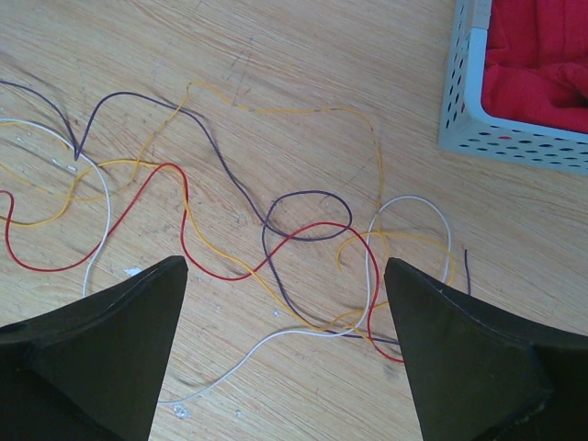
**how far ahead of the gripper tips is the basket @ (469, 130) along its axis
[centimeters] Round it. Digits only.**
13

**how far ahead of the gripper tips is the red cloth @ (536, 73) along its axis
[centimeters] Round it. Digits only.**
16

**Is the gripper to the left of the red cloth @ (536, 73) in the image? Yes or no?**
Yes

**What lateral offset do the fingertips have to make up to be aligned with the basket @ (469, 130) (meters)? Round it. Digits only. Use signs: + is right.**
+0.13

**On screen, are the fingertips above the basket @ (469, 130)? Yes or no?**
No

